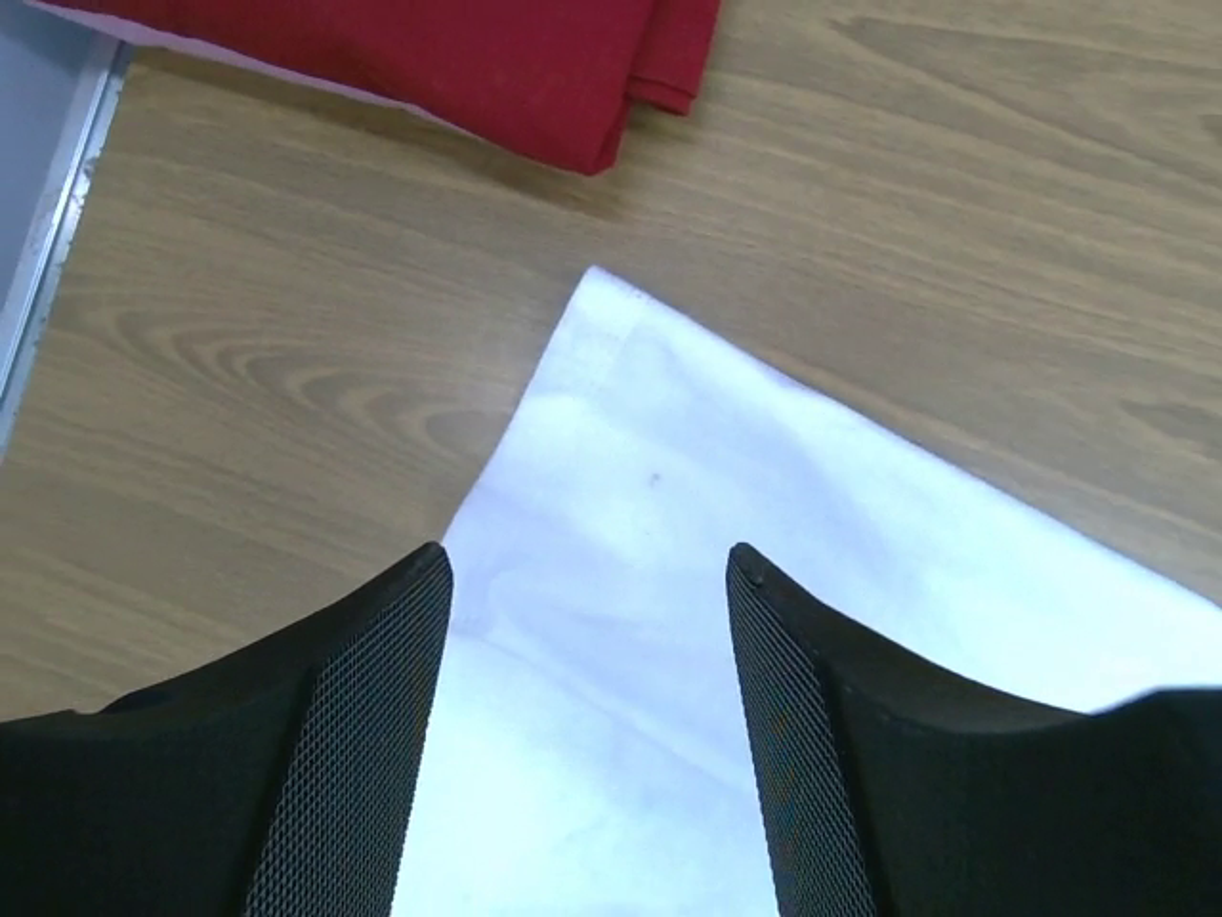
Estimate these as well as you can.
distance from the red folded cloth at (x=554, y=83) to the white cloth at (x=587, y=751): 205mm.
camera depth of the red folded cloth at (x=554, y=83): 200mm.
